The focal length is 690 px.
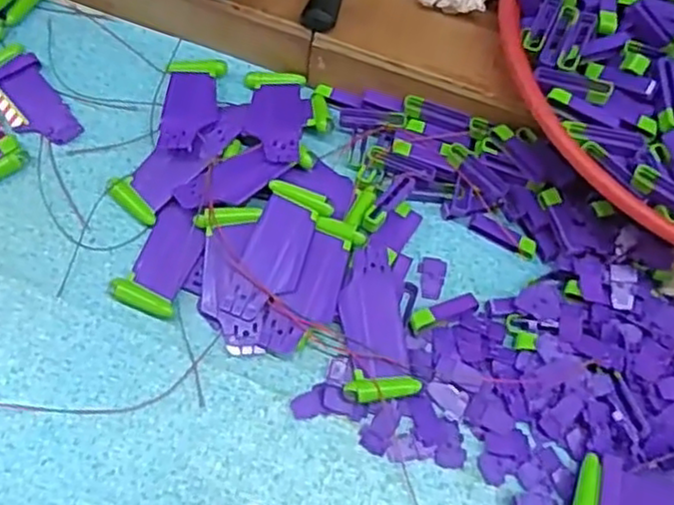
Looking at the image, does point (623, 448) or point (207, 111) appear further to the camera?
point (207, 111)

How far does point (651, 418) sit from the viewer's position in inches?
16.55

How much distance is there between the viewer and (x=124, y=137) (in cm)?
46.8

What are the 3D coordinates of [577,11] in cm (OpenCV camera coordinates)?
(15.4, -15.5, 42.9)

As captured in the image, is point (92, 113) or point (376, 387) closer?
point (376, 387)

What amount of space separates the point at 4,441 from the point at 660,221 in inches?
15.12

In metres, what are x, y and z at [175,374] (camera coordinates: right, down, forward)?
(-0.095, 0.069, 0.416)

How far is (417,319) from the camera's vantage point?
426mm

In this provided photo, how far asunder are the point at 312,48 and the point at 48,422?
283 millimetres

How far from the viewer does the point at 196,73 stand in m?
0.477

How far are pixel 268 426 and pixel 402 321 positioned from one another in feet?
0.329

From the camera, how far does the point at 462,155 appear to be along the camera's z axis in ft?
1.495

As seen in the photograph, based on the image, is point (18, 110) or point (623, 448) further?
point (18, 110)

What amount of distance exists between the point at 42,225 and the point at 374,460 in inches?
9.85

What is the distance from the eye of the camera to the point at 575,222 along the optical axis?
441 mm

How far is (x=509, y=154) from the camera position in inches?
17.86

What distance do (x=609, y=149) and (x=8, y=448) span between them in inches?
14.97

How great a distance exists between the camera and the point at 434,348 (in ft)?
1.420

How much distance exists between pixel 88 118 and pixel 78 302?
0.132m

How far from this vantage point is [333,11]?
43.6 cm

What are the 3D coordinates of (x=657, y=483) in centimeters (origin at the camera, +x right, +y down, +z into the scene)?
(16.8, 11.9, 39.2)
